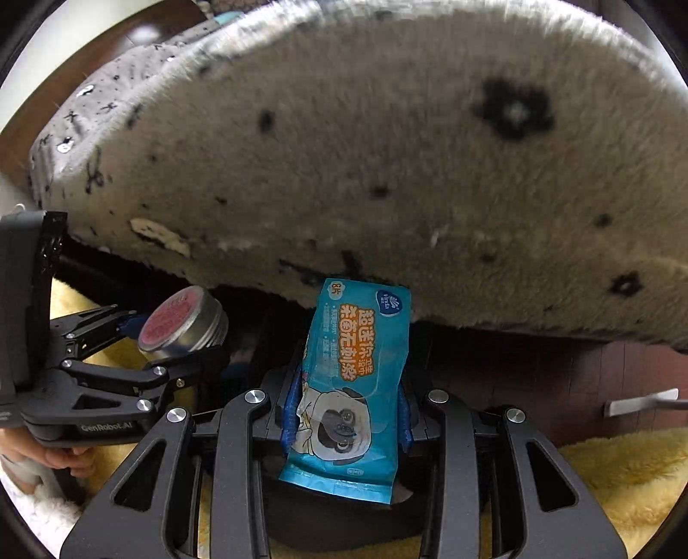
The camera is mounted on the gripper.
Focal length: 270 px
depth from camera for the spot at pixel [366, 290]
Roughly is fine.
Looks like 11 centimetres.
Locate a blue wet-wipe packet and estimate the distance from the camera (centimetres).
[351, 383], 9 centimetres
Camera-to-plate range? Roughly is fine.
I don't see a plate.
